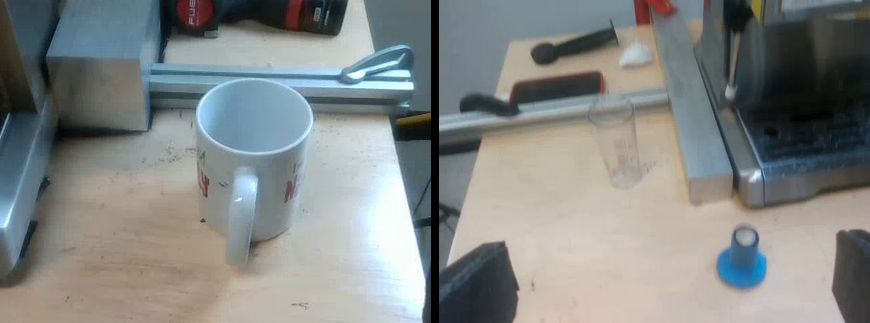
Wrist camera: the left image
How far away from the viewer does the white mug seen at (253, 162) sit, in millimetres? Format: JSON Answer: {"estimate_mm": 387}
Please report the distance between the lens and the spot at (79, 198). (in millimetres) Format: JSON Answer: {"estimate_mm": 482}
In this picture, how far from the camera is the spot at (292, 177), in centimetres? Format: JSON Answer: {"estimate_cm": 41.3}
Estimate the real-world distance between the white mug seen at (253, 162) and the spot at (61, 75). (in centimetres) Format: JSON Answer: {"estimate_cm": 20.1}
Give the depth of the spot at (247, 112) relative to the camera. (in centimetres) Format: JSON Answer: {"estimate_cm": 45.7}
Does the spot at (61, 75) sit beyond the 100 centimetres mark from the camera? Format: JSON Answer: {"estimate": false}
